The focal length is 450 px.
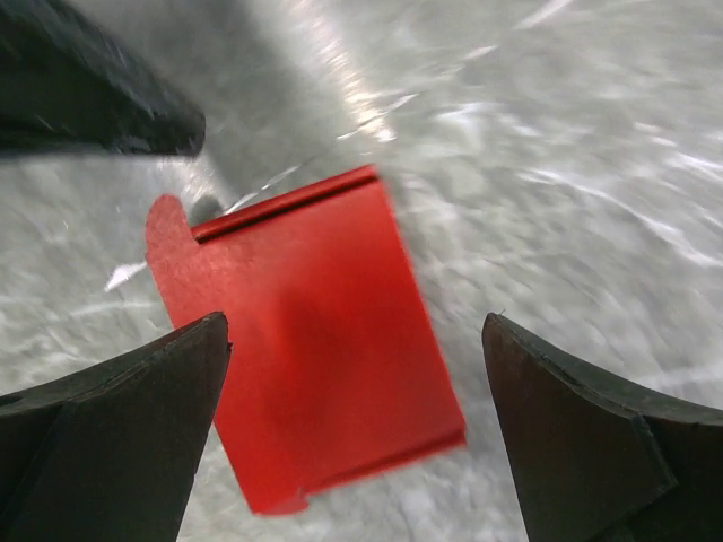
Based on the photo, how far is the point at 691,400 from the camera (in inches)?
8.85

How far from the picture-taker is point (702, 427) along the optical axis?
0.052 meters

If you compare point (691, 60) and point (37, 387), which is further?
point (691, 60)

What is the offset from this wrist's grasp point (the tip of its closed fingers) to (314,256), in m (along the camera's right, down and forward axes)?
(-0.019, -0.023, 0.043)

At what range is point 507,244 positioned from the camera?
21.2cm

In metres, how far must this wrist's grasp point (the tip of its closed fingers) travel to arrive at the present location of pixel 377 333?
0.052

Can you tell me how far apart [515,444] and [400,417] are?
94 mm

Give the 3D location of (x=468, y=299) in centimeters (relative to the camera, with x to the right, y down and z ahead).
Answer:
(4.8, 1.5, 21.5)

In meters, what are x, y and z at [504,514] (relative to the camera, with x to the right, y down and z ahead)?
(0.071, 0.130, 0.233)

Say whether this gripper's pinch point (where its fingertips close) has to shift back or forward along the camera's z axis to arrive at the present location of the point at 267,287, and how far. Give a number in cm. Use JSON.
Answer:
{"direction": "forward", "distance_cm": 4.4}

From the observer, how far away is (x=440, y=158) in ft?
0.673

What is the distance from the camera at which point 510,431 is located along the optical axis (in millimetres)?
120

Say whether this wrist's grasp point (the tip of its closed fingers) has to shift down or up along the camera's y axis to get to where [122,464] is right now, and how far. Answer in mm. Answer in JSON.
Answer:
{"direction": "down", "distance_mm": 20}

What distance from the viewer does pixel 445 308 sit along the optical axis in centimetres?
21.6

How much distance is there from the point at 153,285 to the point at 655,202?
0.798 feet

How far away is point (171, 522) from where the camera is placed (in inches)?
4.23

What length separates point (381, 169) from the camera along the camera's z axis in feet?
0.674

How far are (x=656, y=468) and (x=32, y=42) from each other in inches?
4.67

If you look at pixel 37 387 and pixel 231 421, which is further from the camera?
pixel 231 421

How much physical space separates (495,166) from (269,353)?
0.134 m

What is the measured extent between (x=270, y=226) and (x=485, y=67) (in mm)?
120

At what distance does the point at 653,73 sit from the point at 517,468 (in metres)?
0.188

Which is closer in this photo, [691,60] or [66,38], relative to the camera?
[66,38]

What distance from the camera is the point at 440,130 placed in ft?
0.667

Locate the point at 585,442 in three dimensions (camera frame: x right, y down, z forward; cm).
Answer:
(3.8, 3.1, 7.8)
